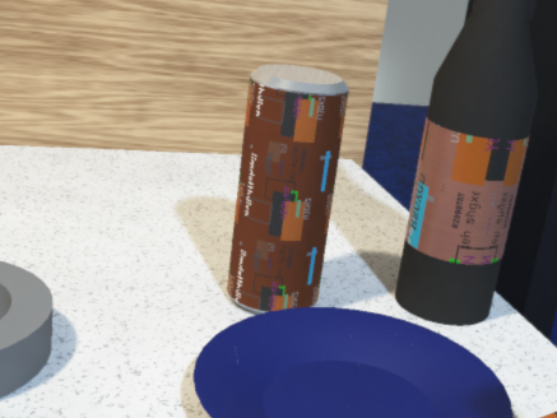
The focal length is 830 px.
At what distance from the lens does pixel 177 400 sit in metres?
0.386

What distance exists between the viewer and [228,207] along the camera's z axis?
0.628m

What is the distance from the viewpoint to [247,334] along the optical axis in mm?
417

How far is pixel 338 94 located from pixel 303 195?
56mm

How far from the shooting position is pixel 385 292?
0.517 m

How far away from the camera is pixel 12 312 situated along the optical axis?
0.397 meters

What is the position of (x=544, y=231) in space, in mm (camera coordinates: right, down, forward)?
(576, 49, 1757)

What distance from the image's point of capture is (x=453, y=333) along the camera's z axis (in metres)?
0.475

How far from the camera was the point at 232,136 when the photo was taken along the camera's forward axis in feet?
2.458

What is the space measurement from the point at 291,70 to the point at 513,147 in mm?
129

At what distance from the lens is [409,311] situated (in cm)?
49.3

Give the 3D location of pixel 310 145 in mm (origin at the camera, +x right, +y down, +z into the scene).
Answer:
(17, -33, 434)

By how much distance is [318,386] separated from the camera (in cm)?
39.9

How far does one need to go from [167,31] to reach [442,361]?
40.2cm

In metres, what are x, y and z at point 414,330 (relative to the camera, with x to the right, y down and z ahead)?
(0.072, 0.064, 0.436)

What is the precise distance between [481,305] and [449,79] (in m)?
0.136
